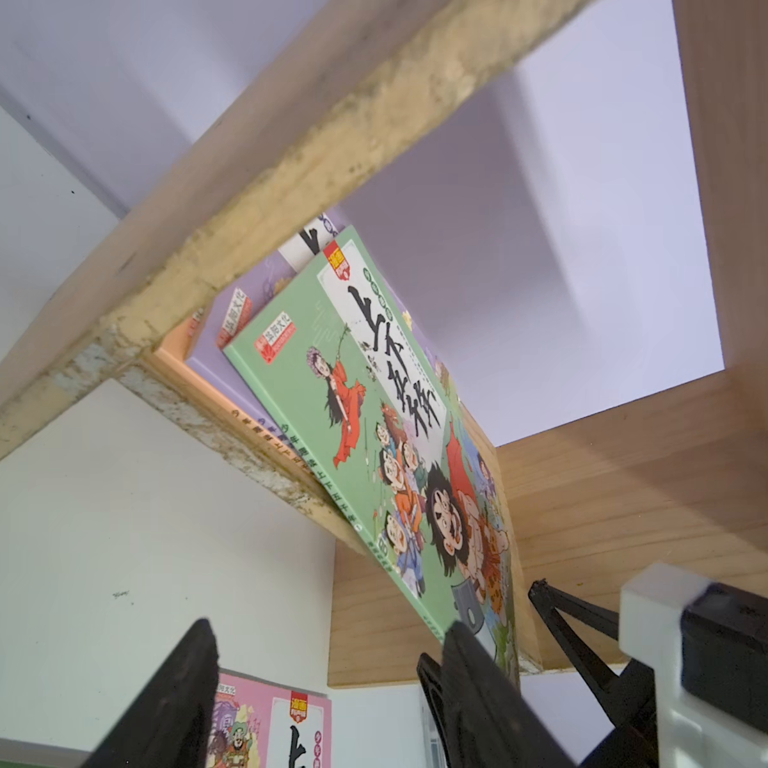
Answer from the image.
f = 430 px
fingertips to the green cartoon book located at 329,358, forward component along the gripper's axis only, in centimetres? 11.9 cm
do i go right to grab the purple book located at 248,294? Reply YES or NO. NO
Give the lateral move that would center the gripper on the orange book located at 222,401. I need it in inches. 1.4 in left
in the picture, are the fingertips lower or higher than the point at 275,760 higher
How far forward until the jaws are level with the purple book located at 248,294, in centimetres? 10.6 cm
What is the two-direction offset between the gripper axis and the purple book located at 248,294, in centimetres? 3.3 cm left, 4.4 cm up
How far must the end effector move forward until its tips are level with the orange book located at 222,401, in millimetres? 67 mm
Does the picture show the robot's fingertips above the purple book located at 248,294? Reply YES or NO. NO
